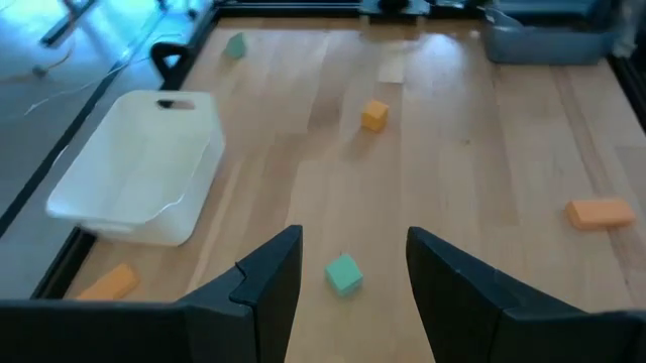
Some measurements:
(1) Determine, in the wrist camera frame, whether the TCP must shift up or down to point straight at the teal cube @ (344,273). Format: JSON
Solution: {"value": "down"}
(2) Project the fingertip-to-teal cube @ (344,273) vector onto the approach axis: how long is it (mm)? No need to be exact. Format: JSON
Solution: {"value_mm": 197}
